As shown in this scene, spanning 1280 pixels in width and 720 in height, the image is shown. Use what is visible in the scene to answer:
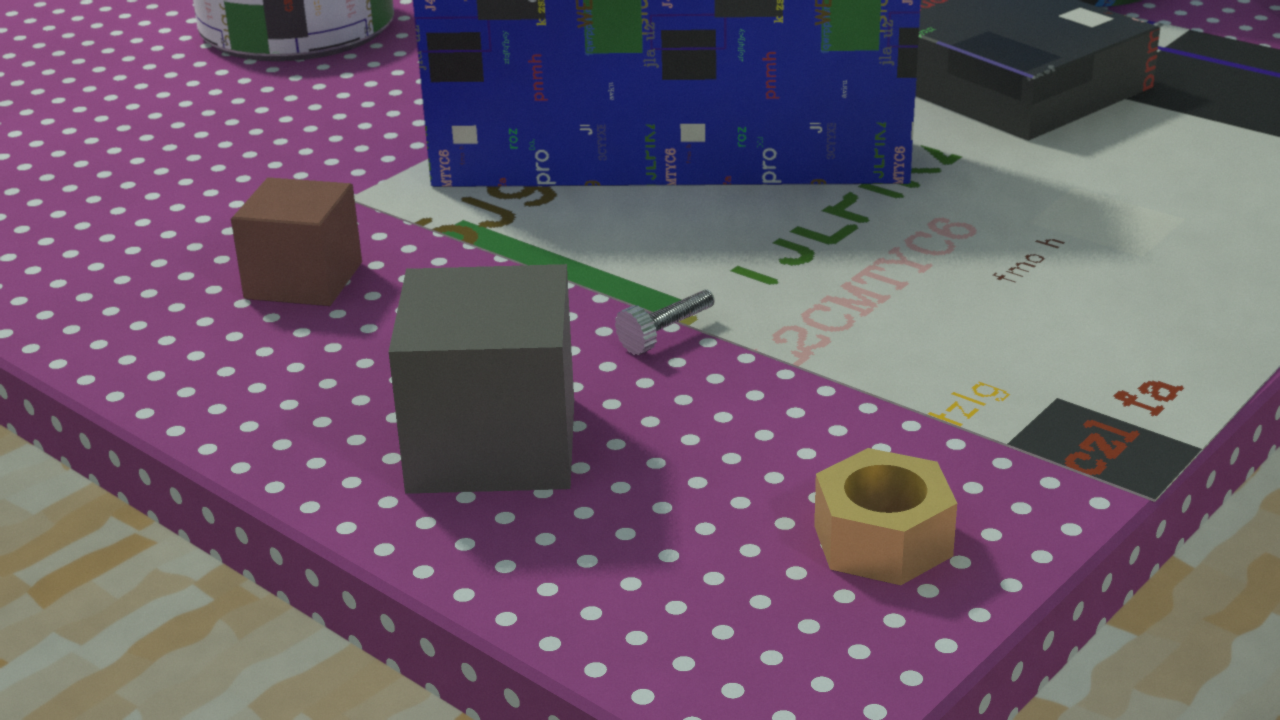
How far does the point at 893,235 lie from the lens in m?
0.611

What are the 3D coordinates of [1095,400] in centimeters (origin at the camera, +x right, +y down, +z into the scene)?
(13.1, 1.2, 52.1)

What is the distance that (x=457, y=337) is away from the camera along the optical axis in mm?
474

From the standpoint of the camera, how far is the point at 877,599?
1.471ft

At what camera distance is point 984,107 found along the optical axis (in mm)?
683

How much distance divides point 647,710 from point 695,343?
0.164 m

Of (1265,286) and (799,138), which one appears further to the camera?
(799,138)

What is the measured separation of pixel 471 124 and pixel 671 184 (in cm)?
7.4

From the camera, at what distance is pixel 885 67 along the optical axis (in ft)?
2.038

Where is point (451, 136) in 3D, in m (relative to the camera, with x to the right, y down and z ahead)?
(-0.067, -0.079, 0.641)

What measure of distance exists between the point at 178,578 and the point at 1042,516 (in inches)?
57.97

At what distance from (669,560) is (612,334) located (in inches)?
4.55

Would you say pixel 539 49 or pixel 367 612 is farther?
pixel 539 49

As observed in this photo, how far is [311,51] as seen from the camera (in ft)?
2.486

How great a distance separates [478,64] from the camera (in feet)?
2.056

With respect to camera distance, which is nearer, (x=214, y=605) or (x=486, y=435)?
(x=486, y=435)

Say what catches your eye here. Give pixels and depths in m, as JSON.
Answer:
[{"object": "box", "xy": [1031, 60], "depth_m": 0.672}, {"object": "nut", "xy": [879, 534], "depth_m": 0.447}]

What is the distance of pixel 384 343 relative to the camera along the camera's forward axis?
1.841 feet
